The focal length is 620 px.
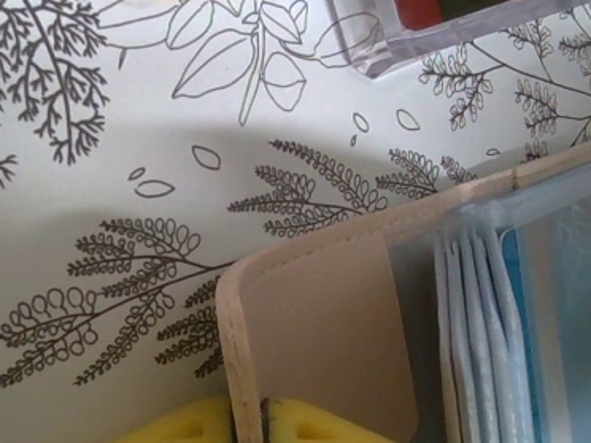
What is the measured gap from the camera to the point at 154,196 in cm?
8.9

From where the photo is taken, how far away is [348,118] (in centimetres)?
11.4

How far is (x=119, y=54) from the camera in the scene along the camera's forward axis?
0.281 feet

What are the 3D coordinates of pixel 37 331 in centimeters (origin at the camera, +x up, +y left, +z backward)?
(-1.4, 3.4, -7.8)

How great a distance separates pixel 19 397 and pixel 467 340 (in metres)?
0.079

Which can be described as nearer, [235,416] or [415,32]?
[235,416]

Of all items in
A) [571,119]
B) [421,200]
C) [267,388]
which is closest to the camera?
[267,388]

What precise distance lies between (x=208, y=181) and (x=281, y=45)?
0.091 feet

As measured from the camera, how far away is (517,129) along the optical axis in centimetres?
15.0

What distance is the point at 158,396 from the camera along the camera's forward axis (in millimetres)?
90

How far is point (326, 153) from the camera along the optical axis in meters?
0.111

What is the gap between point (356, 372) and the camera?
11.1 cm

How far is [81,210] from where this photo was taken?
0.270 feet

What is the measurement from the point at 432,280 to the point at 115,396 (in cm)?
6.7

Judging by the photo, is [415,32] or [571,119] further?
[571,119]

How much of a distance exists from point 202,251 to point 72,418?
1.18 inches

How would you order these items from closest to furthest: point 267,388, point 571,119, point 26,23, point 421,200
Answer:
1. point 26,23
2. point 267,388
3. point 421,200
4. point 571,119

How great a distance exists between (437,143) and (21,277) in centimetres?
8.8

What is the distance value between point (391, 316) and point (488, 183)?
0.140 ft

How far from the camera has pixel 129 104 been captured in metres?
0.086

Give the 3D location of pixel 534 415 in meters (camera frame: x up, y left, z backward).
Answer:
(-0.039, -0.048, -0.131)

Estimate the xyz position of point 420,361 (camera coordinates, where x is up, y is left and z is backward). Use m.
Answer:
(-0.027, -0.023, -0.121)

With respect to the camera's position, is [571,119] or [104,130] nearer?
[104,130]
